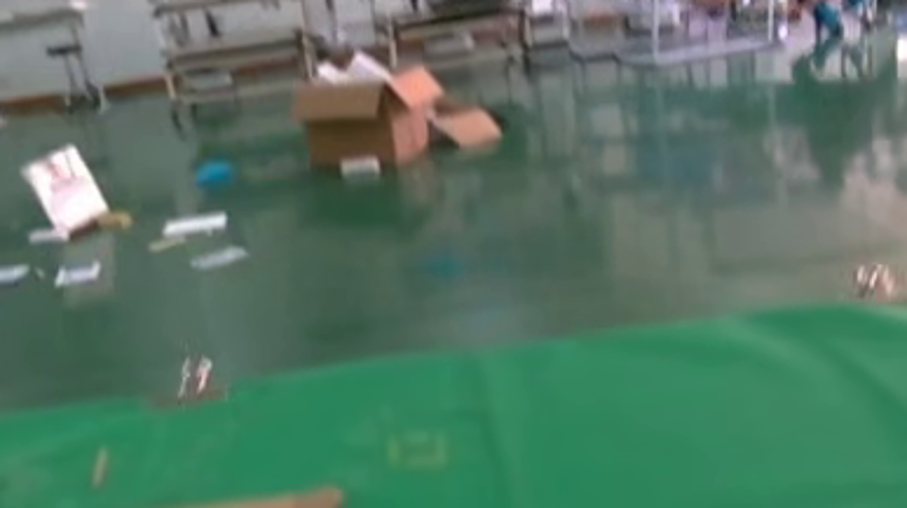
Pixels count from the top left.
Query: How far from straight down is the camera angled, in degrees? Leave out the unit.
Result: 70
